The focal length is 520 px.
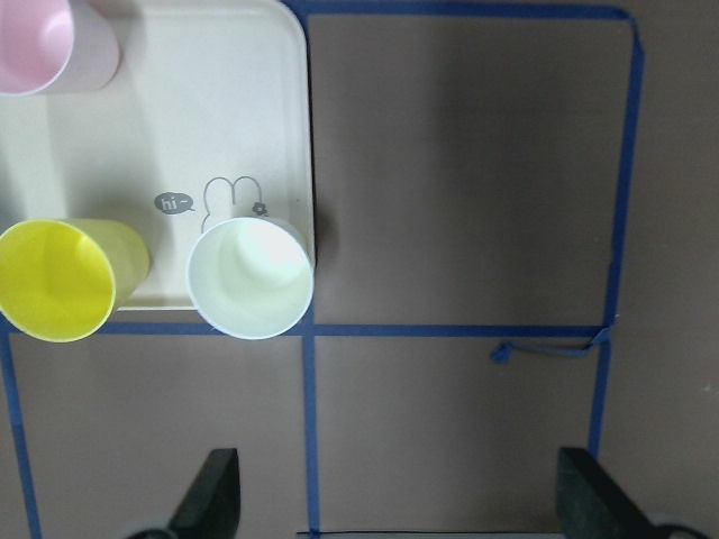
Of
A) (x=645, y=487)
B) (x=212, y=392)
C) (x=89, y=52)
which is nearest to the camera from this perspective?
(x=89, y=52)

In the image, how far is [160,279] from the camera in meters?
0.402

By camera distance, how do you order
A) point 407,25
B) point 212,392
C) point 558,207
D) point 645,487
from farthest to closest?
point 645,487 > point 212,392 > point 558,207 > point 407,25

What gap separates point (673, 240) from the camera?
40.4 centimetres

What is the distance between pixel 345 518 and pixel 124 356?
0.233 meters

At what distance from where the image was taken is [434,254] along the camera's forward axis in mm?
403

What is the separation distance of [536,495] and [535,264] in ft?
0.682

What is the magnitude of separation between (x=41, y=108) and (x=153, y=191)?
9.5cm

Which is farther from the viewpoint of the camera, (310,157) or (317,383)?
(317,383)

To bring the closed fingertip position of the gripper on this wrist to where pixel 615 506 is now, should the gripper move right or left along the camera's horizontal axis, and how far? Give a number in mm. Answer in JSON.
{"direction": "right", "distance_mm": 43}

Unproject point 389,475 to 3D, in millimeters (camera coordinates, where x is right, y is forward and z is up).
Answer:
(23, 447, -175)

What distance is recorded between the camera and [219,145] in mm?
380

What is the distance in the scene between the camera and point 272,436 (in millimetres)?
437

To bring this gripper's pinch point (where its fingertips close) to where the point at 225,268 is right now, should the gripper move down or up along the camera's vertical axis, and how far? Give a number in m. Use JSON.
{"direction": "up", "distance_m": 0.059}

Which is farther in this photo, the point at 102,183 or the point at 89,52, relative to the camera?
the point at 102,183

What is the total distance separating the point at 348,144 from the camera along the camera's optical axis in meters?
0.383

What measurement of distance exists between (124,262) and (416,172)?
21.2 cm

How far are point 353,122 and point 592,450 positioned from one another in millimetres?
337

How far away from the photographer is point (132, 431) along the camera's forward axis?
432mm

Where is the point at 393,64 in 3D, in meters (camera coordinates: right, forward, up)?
(0.022, 0.370, 0.147)

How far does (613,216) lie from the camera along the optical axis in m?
0.399

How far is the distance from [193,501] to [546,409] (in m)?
0.378

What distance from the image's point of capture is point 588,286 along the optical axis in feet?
1.351

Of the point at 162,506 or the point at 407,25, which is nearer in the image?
the point at 407,25

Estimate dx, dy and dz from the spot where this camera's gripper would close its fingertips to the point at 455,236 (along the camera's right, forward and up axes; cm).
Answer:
(5.9, 24.0, 8.5)

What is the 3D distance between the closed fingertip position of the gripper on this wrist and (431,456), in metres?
0.304

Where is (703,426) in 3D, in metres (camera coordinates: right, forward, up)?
(0.291, 0.442, -0.132)
